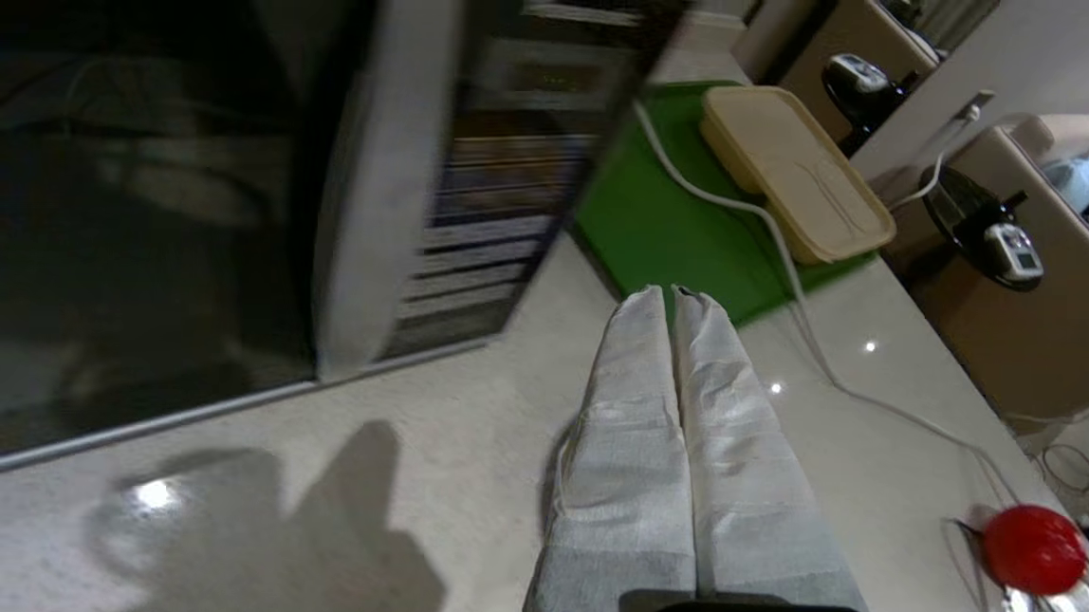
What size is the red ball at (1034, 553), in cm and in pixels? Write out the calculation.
Real size: about 7.1 cm
Endpoints: (1034, 506), (1034, 594)
Apparent size = 594 - 506 = 88 px
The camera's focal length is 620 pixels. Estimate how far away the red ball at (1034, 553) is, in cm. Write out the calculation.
Depth = focal length * real size / apparent size = 620 * 7.1 / 88 = 50.0 cm
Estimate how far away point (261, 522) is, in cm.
32.8
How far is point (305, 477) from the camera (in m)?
0.350
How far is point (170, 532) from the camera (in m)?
0.309
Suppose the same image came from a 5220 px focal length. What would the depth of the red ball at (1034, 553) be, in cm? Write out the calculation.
Depth = focal length * real size / apparent size = 5220 * 7.1 / 88 = 421.2 cm
